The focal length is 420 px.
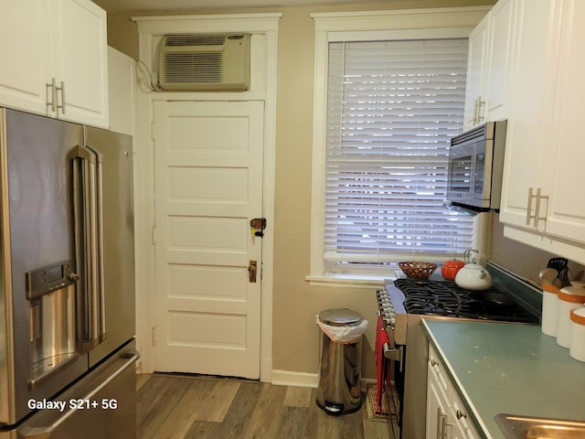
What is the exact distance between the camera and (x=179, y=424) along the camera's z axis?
100 inches

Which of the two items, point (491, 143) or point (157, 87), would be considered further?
point (157, 87)

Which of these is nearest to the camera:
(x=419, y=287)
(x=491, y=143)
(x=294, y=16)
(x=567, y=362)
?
(x=567, y=362)

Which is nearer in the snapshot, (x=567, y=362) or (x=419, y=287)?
(x=567, y=362)

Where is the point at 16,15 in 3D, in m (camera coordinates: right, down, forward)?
(-0.97, -0.72, 1.47)

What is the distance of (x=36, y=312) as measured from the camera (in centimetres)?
146

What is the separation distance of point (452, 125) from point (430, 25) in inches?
26.1

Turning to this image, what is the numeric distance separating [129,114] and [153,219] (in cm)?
75

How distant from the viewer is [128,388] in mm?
2064

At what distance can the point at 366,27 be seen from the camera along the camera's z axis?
277 centimetres

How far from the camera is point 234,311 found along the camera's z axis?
307cm

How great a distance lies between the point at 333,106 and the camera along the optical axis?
9.50ft

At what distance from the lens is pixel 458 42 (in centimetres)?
274

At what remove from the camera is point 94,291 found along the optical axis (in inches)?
66.5

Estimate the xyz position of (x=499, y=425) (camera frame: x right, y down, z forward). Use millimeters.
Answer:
(541, 538, 1089)

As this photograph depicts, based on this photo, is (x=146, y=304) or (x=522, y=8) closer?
(x=522, y=8)

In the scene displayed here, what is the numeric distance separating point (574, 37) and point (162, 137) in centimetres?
251

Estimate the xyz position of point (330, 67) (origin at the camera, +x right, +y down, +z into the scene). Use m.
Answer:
(0.26, -1.05, 2.86)

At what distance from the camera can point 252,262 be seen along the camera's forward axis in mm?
3018

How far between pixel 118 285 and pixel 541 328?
1877 mm

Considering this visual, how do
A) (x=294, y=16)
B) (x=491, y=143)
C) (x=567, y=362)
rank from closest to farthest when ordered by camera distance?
(x=567, y=362)
(x=491, y=143)
(x=294, y=16)

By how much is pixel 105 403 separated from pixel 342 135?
211 centimetres

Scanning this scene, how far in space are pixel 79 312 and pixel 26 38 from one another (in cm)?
104
